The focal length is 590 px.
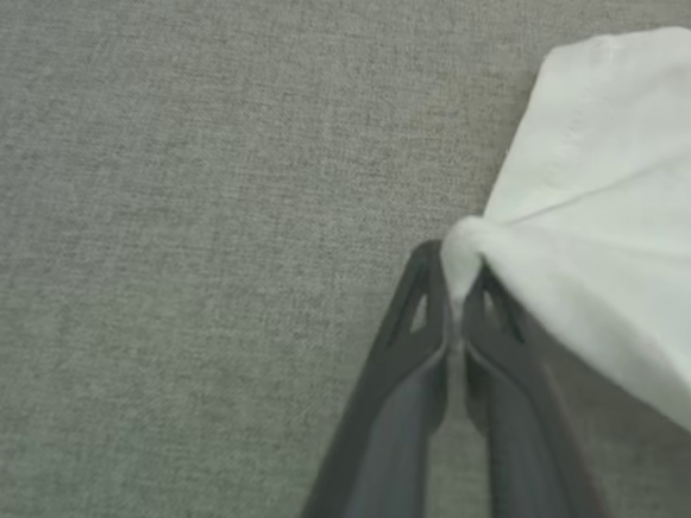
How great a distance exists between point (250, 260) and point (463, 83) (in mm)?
76

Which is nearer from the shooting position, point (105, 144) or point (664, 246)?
point (664, 246)

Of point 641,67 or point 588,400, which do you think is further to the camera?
point 641,67

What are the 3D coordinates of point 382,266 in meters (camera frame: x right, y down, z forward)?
(0.009, 0.002, 0.136)

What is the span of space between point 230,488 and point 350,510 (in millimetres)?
67

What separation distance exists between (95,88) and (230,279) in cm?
6.6

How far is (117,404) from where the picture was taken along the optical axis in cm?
12.6

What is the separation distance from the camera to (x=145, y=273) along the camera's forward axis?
0.446 feet

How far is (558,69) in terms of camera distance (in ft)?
0.508

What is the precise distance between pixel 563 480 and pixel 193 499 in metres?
0.080

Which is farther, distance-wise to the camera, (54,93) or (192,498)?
(54,93)

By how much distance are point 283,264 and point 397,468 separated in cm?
7.7

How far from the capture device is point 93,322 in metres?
0.132

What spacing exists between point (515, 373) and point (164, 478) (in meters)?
0.078

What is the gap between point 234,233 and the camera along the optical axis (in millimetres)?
140

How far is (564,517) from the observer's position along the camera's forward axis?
60 mm

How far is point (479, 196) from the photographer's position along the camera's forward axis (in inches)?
5.62

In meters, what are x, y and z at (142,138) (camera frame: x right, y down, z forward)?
(-0.050, -0.030, 0.150)

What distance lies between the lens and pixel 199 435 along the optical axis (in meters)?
0.124

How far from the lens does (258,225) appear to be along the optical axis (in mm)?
140

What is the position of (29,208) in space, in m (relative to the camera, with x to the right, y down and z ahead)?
(-0.072, -0.012, 0.142)
